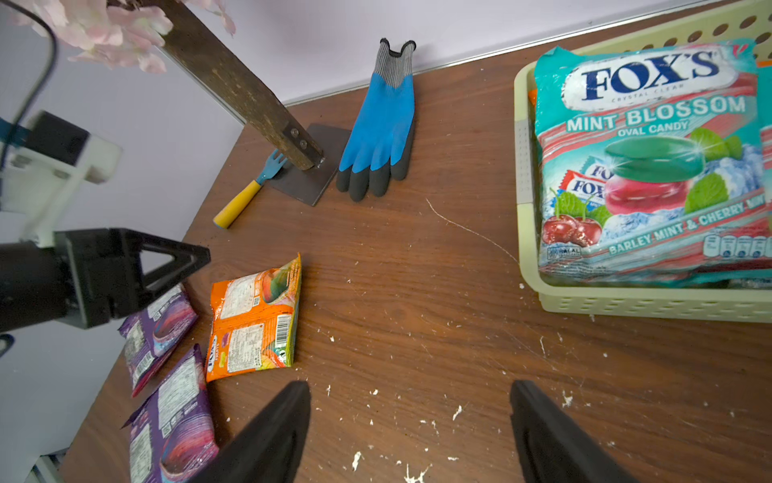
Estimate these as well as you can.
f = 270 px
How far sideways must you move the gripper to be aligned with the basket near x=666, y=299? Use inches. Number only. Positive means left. -6.7
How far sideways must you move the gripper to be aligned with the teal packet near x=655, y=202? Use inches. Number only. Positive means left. -6.5
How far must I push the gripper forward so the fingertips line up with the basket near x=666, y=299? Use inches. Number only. 3.0
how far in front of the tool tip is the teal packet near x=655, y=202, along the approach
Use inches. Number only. 4.2
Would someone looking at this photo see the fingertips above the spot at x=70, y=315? no
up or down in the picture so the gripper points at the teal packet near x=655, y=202 up
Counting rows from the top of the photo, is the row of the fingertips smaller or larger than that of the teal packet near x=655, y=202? larger
